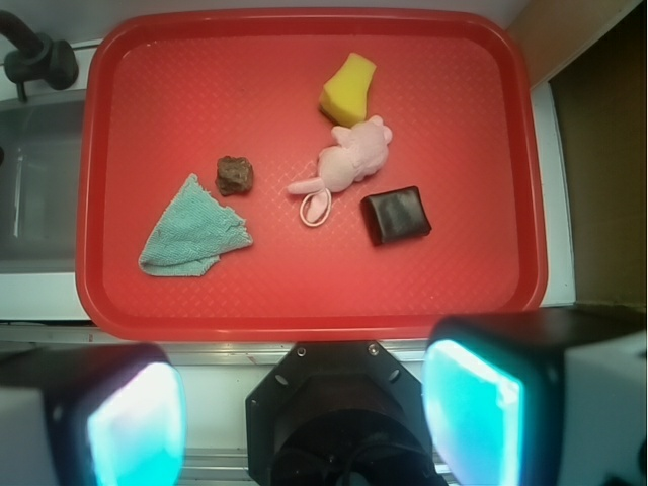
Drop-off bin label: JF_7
is the camera less than 54 centimetres away from the point at (30, 271)
True or false?
Answer:
True.
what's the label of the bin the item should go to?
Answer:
The drop-off bin label is JF_7.
how much deeper in the frame is the point at (505, 66) than the blue cloth at (191, 232)
(Unit: cm)
Answer:
4.2 centimetres.
Report the depth value at the point at (114, 271). (Unit: cm)
Answer:
28.7 centimetres.
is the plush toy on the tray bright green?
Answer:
No, it's pink.
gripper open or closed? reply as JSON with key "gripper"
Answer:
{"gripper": "open"}
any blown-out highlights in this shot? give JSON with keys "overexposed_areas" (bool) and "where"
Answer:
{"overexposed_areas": true, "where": "glowing gripper fingers at the bottom"}
